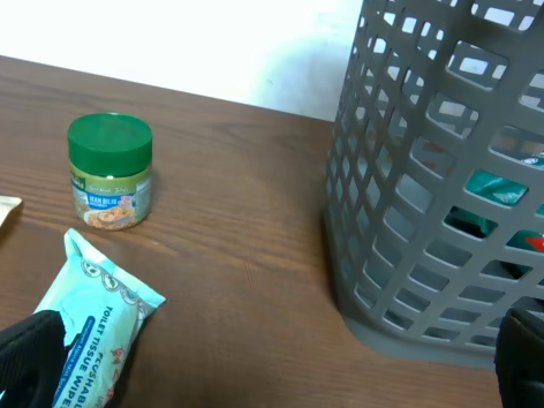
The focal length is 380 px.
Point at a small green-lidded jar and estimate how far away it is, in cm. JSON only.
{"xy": [110, 136], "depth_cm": 29.7}
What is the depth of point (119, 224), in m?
0.326
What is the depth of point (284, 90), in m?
0.594
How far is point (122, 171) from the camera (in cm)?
29.5
